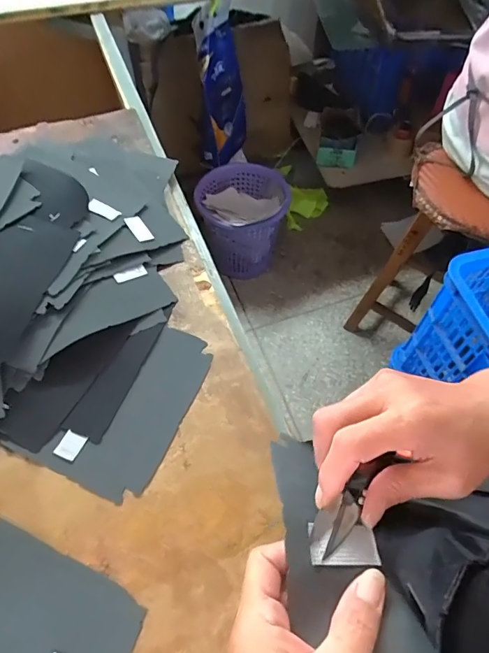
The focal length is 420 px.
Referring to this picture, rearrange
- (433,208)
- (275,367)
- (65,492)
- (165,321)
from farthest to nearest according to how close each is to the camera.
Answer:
(275,367), (433,208), (165,321), (65,492)

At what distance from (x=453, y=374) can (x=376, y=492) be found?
621 mm

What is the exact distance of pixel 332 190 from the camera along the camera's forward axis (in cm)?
164.2

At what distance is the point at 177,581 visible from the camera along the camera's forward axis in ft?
1.056

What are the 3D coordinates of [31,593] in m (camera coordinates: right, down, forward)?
(-0.159, 0.199, 0.317)

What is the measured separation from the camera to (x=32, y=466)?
36.6 centimetres

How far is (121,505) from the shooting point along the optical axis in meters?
0.352

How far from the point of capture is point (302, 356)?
135.1 cm

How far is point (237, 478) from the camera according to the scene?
366mm

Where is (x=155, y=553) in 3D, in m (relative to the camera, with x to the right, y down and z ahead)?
(-0.070, 0.177, 0.332)

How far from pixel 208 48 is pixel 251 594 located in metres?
1.446

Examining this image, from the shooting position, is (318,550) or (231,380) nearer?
(318,550)

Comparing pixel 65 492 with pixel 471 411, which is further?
pixel 65 492

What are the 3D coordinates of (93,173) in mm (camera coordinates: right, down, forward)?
(-193, -195, 542)

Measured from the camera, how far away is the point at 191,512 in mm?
350

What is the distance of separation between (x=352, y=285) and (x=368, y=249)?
0.509 ft

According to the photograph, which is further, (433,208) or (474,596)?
(433,208)

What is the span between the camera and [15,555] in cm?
33.0

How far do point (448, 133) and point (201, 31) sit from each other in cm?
83.8

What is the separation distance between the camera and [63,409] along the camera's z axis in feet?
1.286

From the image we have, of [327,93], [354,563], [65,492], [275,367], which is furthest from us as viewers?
[327,93]

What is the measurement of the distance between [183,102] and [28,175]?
1446 millimetres

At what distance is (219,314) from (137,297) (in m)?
0.088
